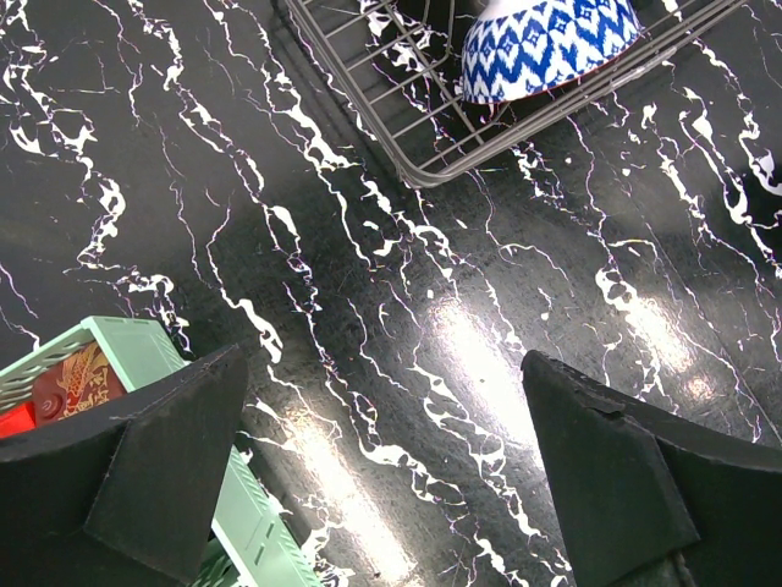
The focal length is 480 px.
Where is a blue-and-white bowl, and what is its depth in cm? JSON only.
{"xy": [528, 45], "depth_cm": 27.4}
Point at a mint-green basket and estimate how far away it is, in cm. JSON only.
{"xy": [266, 559], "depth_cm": 27.8}
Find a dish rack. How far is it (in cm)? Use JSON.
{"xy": [419, 37], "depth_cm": 37.7}
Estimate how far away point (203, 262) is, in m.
0.348
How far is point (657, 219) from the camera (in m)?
0.380
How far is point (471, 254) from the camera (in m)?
0.365
